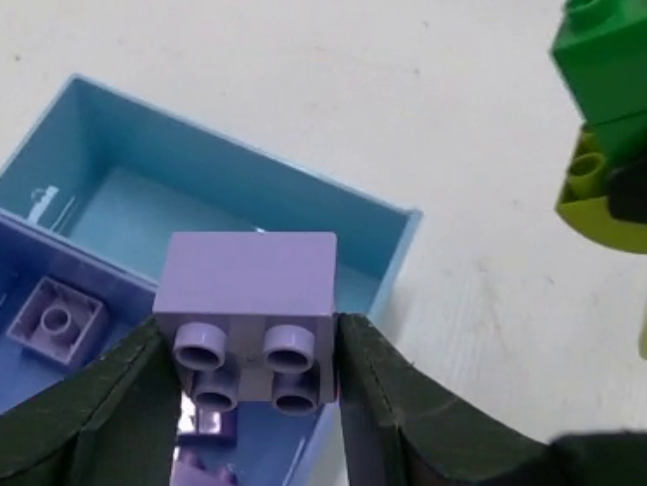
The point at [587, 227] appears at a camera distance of 15.6 cm.
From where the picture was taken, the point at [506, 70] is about 41.1 cm away.
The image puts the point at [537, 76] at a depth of 41.1 cm.
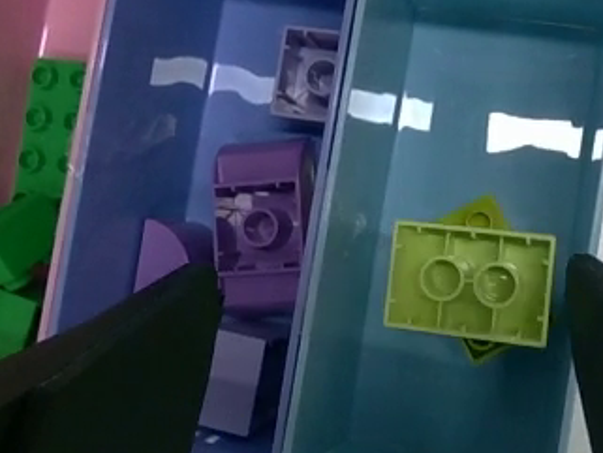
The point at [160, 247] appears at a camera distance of 25.7 cm.
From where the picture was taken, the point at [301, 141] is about 26.0 cm away.
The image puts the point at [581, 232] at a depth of 21.3 cm.
